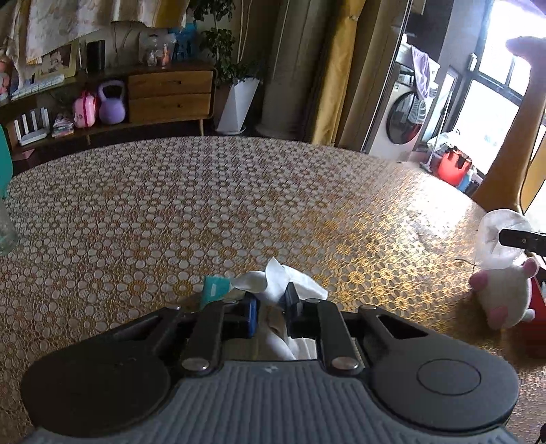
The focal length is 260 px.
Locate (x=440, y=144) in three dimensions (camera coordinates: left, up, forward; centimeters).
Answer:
(-179.8, 88.6, 217.4)

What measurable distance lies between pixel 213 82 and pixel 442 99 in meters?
2.162

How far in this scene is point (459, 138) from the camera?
215.2 cm

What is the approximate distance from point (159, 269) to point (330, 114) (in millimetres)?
1582

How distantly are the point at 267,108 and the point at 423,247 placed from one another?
161.7 cm

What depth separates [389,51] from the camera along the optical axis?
3.878ft

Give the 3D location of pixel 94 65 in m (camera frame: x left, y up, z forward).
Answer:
(1.134, 1.046, 1.093)

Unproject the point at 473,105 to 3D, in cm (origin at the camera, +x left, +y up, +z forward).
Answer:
(-223.7, 136.6, 190.6)

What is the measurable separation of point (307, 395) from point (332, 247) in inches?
11.61

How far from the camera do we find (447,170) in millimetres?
2080

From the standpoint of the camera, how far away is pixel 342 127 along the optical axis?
1616 millimetres

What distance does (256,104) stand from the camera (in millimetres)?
1756

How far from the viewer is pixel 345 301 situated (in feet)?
0.897

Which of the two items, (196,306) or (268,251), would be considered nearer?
(196,306)

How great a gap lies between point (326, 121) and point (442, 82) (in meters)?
1.397

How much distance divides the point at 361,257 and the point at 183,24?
1.638 m

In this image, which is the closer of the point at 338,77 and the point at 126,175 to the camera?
the point at 126,175

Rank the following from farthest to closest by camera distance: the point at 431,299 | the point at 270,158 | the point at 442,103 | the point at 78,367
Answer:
the point at 442,103 > the point at 270,158 > the point at 431,299 > the point at 78,367

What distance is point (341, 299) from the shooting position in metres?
0.275

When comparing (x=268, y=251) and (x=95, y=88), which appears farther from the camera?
(x=95, y=88)

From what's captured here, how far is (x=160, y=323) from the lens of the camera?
0.079 m

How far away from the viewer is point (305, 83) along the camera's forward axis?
1485 millimetres

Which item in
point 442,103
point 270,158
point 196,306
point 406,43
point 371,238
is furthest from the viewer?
point 442,103
